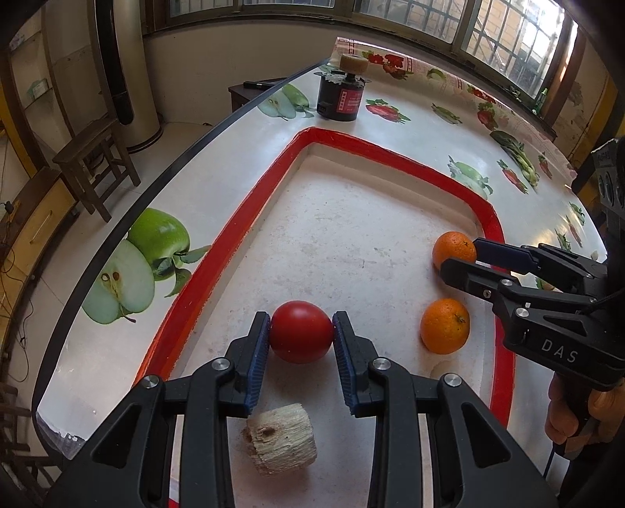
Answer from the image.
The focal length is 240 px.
**Question:** What is the distance between the camera and the point at (396, 339)?
**Answer:** 136 mm.

**Question:** Check whether the point at (472, 153) lies at a greater depth than the red label @ (344, 96).
**Answer:** Yes.

**Question:** How far does the camera sit from the fruit-printed table @ (410, 129)?
**Answer:** 297 mm.

**Question:** Does the point at (374, 115) or the point at (330, 106) sit farther from the camera?
**Answer:** The point at (374, 115).

**Question:** Would the point at (259, 111) be farther from the viewpoint than the point at (170, 93)?
**Answer:** No.

**Question:** camera to the point at (177, 315) distance pls
**Answer:** 107 mm.

**Question:** What's the length of the vector from the red label @ (344, 96) to the fruit-printed table @ (410, 129)?
**Answer:** 121 mm.

